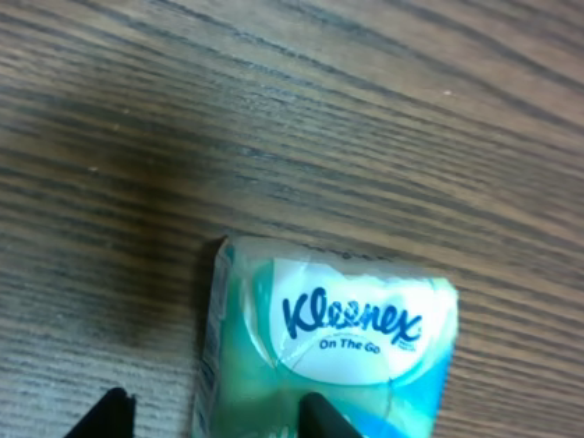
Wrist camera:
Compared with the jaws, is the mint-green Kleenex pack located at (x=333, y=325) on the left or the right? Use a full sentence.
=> Relative to my fingers, the mint-green Kleenex pack located at (x=333, y=325) is on my right.
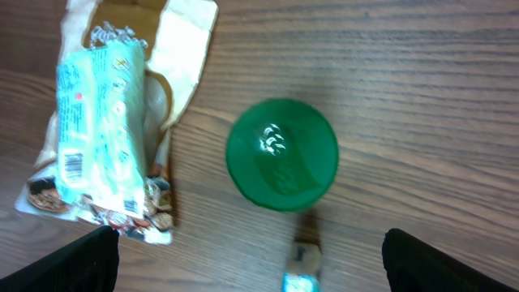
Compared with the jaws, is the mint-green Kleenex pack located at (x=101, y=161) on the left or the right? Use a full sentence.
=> Relative to my fingers, the mint-green Kleenex pack located at (x=101, y=161) is on my left.
